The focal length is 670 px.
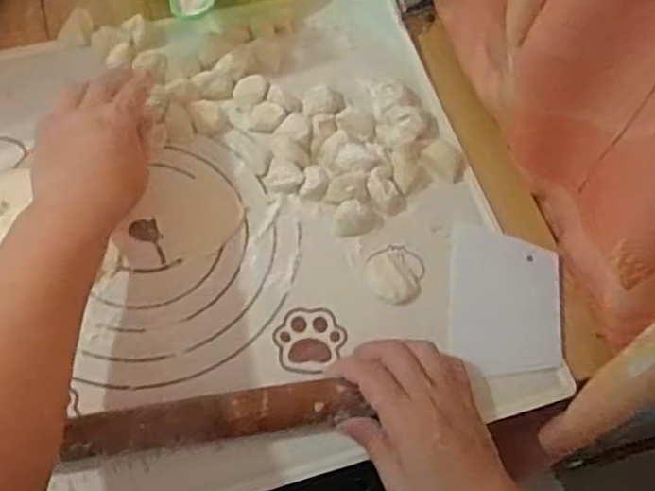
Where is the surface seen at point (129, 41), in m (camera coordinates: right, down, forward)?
(-0.167, -0.172, 0.556)

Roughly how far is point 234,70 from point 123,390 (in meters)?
0.28

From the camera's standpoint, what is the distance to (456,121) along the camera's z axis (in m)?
0.59

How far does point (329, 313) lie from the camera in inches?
19.10

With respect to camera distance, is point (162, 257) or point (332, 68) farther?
point (332, 68)

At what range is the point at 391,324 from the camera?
0.49 meters

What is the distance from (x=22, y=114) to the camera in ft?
1.72

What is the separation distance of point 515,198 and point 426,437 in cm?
24.7

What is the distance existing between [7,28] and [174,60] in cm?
15.7

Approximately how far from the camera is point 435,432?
401 millimetres

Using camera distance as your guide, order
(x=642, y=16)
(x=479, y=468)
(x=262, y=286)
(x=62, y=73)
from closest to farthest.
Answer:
(x=642, y=16)
(x=479, y=468)
(x=262, y=286)
(x=62, y=73)

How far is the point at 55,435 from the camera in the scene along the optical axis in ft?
1.08

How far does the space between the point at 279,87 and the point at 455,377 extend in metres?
0.27

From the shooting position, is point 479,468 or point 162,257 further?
point 162,257

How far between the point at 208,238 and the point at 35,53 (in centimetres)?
23.2

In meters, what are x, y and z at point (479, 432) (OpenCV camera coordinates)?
(0.094, 0.116, 0.425)

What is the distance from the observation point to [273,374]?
1.500ft

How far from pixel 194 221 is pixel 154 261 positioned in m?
0.04

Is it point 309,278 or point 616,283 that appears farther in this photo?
point 309,278

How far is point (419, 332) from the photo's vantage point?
48.7 cm

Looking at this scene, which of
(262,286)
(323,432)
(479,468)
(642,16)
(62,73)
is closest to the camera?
(642,16)

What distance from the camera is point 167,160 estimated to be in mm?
522

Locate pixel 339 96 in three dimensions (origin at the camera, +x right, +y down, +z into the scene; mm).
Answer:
(10, -125, 568)
